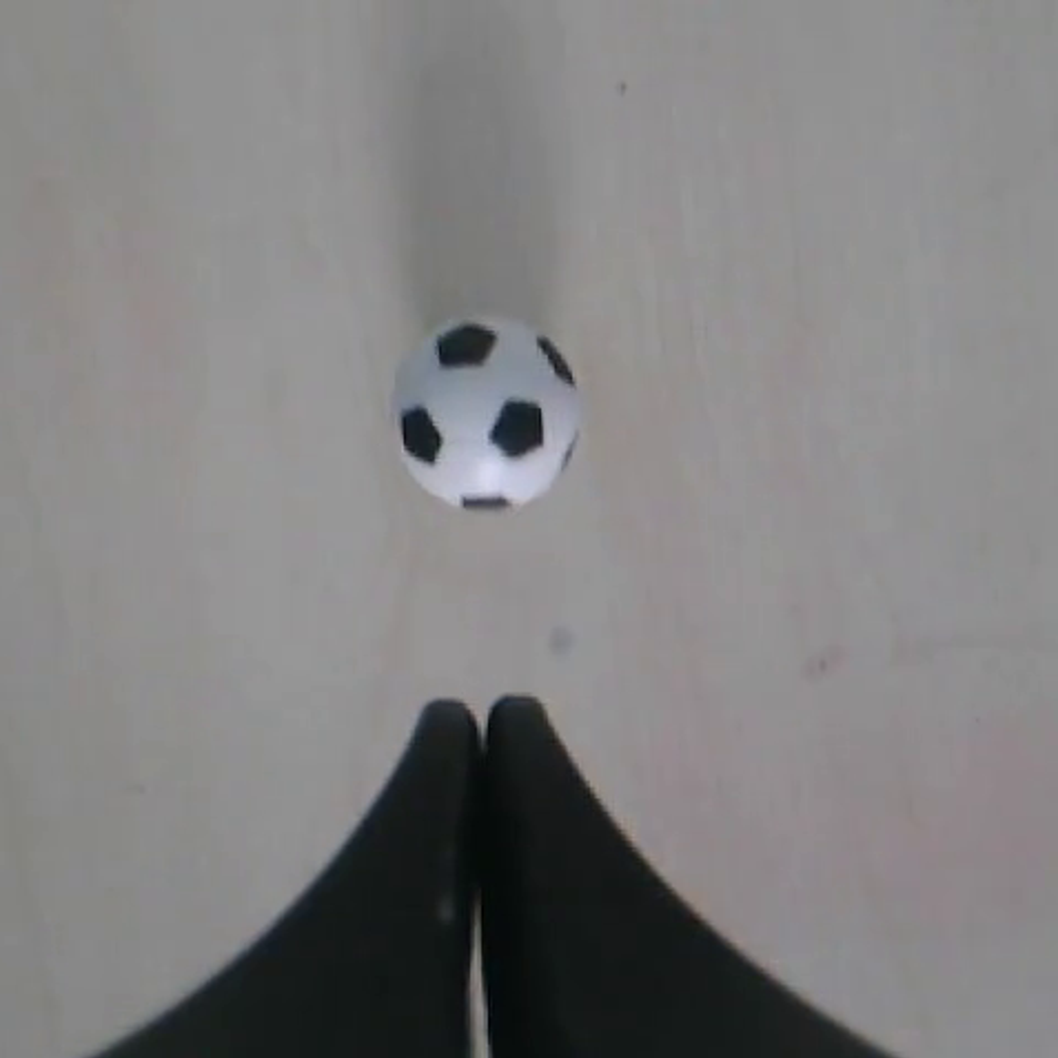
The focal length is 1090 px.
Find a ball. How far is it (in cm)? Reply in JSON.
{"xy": [486, 393], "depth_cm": 18.6}
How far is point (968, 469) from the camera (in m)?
0.213
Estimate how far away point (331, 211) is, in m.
0.224
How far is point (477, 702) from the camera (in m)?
0.221
